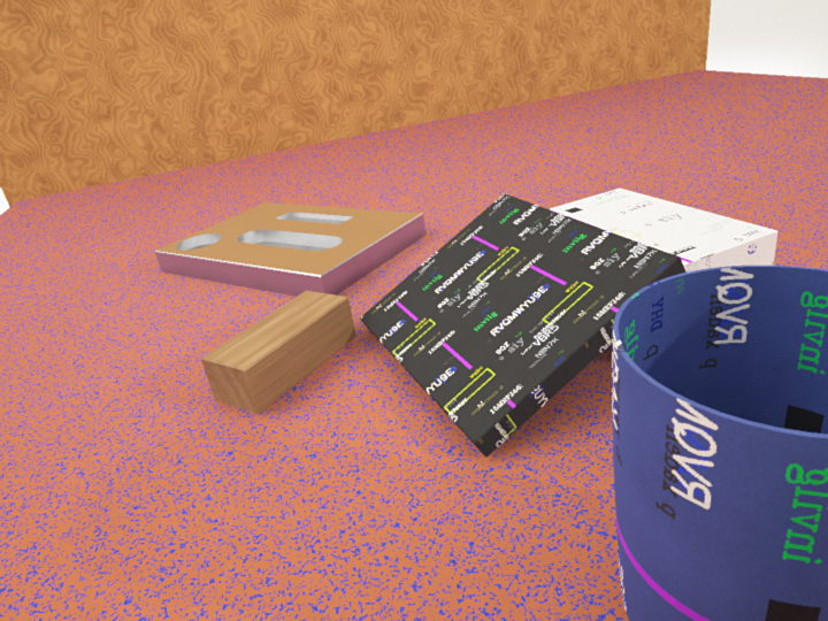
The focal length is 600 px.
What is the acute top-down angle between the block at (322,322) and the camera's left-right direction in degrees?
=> 58
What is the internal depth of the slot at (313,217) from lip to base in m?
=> 0.004
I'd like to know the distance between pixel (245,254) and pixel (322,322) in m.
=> 0.158
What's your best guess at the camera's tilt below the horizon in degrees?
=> 26
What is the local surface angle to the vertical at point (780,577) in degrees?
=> 1
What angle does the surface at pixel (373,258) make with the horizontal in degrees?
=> 90
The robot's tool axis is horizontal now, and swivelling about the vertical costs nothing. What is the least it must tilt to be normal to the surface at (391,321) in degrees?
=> 64
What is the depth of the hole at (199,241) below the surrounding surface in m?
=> 0.009
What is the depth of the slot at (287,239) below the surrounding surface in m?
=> 0.011
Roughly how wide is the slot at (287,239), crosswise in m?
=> 0.029
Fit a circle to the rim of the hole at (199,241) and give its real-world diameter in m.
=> 0.037
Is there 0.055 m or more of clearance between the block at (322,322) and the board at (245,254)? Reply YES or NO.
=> NO
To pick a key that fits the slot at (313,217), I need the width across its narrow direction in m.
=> 0.018
